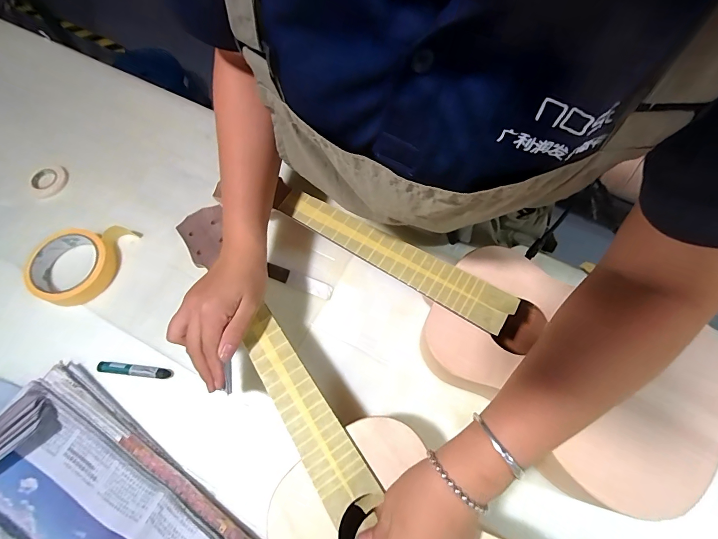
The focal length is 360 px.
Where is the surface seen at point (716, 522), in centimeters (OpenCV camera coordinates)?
(35.3, 25.0, 35.9)

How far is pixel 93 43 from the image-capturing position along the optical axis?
4.861 ft

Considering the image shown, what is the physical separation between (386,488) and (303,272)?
256 millimetres

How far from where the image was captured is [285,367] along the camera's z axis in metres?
0.351

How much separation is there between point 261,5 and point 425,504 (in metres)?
0.330

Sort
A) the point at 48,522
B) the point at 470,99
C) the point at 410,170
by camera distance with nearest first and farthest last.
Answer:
1. the point at 470,99
2. the point at 410,170
3. the point at 48,522

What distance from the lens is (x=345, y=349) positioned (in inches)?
16.47

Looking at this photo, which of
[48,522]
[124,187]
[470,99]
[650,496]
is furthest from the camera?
[124,187]

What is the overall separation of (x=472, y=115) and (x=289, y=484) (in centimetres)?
31.2

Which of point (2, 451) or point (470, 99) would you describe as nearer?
point (470, 99)

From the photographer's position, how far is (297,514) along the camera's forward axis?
0.300 m

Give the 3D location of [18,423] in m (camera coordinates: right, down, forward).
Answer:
(-0.339, 0.153, 0.362)

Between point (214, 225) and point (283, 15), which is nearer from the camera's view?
point (283, 15)

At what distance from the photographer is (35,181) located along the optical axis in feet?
1.633

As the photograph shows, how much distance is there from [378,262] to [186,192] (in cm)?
31.0

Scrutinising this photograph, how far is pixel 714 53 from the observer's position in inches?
5.38

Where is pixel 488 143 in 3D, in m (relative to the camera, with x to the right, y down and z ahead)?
(0.065, -0.063, 0.183)

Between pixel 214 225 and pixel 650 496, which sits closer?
pixel 650 496

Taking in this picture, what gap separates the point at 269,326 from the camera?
0.370 metres

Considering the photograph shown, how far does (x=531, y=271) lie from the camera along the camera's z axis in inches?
14.75

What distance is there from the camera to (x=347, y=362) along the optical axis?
1.354 ft

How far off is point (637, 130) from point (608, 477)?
0.926 feet

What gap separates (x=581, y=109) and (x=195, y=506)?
0.437 metres
